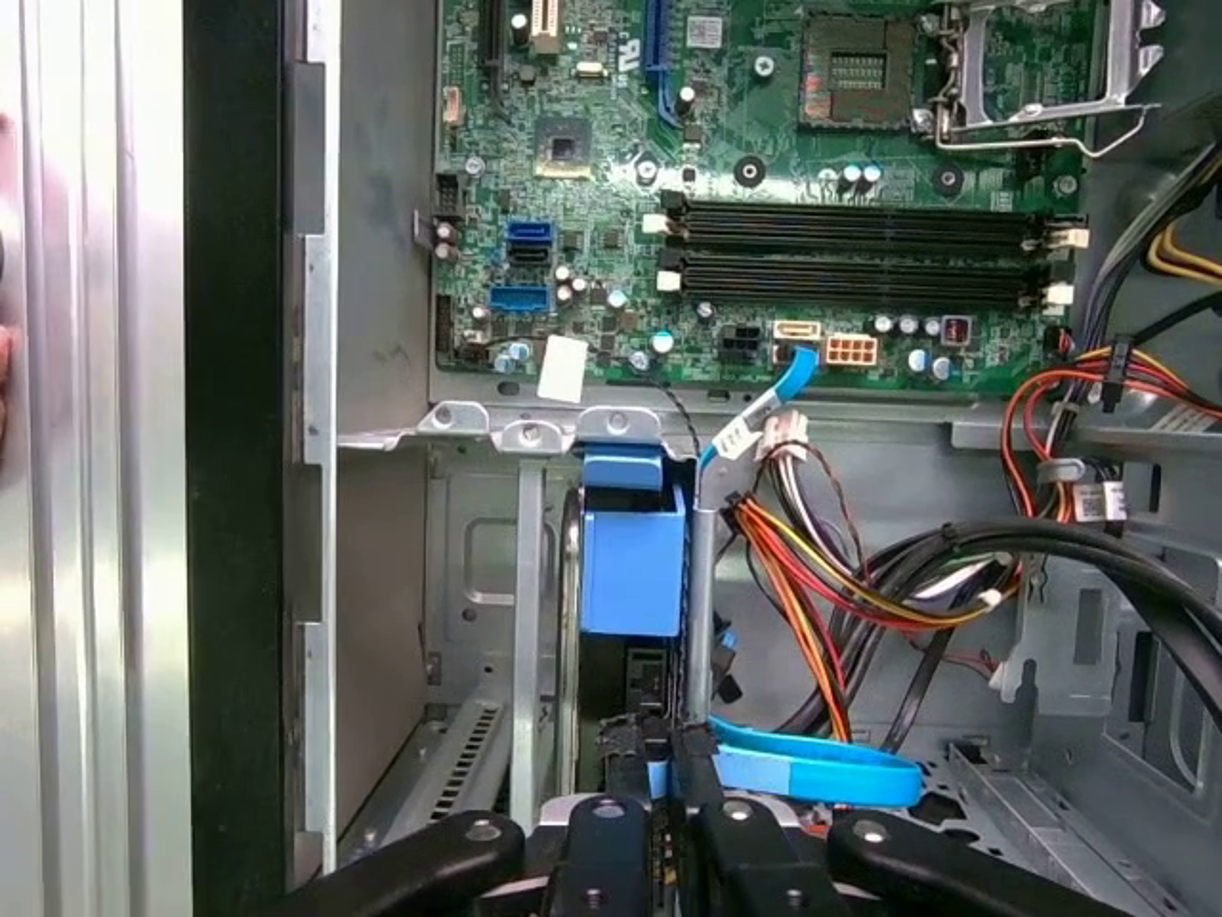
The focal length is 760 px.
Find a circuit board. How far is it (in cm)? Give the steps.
Position in the image: (766, 106)
Edge pixels: (438, 186), (1078, 200)
Apparent span = √((1078 − 438)² + (200 − 186)²) = 640 px
Physical span ≈ 24.7 cm
Depth = focal length × physical span / apparent span = 760 × 24.7 / 640 = 29.3 cm
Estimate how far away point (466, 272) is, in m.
0.298
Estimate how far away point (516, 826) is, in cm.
10.5
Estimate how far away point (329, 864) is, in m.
0.157
